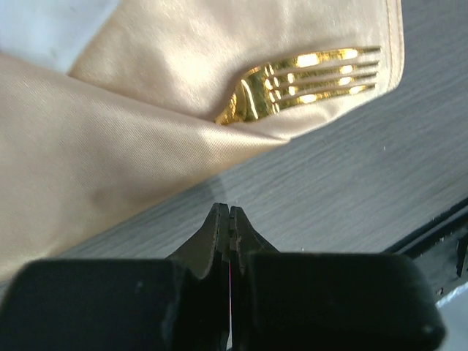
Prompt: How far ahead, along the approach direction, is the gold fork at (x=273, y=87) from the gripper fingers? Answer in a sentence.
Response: The gold fork is 40 millimetres ahead.

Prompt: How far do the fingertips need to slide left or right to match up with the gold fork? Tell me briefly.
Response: Approximately 23 millimetres right.

